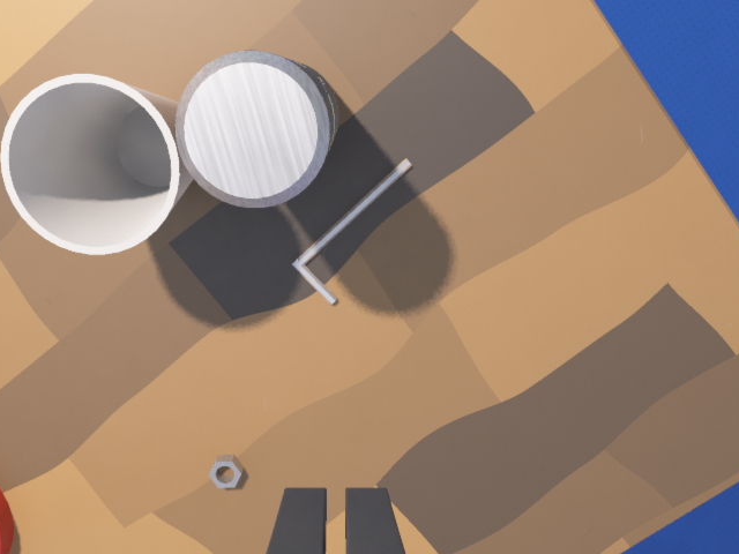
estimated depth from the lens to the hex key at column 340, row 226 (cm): 40
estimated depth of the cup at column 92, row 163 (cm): 36
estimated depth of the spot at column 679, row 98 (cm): 128
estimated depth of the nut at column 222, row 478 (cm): 43
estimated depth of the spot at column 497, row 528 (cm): 45
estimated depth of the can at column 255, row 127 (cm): 26
